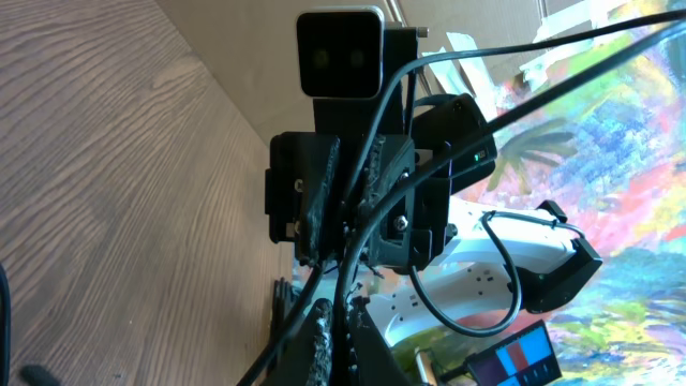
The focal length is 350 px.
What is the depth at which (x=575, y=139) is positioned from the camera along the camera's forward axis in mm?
1047

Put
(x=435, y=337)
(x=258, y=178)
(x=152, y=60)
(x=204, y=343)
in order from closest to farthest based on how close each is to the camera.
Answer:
1. (x=204, y=343)
2. (x=152, y=60)
3. (x=258, y=178)
4. (x=435, y=337)

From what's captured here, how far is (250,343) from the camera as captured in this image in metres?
0.496

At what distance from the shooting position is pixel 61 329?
28.6 centimetres

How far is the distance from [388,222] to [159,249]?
35.6 cm

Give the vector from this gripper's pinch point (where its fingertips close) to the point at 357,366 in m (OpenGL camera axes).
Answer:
(0.003, 0.004, 0.035)

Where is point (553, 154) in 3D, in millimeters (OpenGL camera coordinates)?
(648, 120, -1070)

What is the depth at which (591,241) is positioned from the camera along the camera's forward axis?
1334mm

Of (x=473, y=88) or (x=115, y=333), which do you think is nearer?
(x=115, y=333)

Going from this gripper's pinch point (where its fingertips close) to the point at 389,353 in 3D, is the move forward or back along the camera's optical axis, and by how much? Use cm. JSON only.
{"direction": "back", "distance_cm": 3.0}

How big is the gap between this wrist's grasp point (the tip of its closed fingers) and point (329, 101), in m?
0.132

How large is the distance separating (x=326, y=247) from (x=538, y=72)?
3.228 ft

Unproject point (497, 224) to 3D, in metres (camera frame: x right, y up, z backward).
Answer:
(0.163, -0.033, -0.369)

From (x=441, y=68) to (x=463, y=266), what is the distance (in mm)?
574

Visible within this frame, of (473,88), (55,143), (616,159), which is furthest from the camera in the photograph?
(616,159)

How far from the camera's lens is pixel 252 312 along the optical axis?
1.755 ft

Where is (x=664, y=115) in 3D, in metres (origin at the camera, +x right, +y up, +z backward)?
(0.955, 0.234, -1.029)

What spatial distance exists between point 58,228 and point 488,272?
0.478 m

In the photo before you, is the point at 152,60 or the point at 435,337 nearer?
the point at 152,60

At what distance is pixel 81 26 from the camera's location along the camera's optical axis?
1.547ft

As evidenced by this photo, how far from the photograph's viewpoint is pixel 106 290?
0.336 m

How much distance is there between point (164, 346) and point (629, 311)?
80.47 inches

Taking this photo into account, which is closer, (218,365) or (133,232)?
(133,232)

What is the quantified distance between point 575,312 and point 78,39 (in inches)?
77.99

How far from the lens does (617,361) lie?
6.342 feet

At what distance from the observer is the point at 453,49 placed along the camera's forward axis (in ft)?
2.760

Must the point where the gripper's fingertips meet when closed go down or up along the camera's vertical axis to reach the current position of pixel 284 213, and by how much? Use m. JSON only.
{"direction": "up", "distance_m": 0.022}
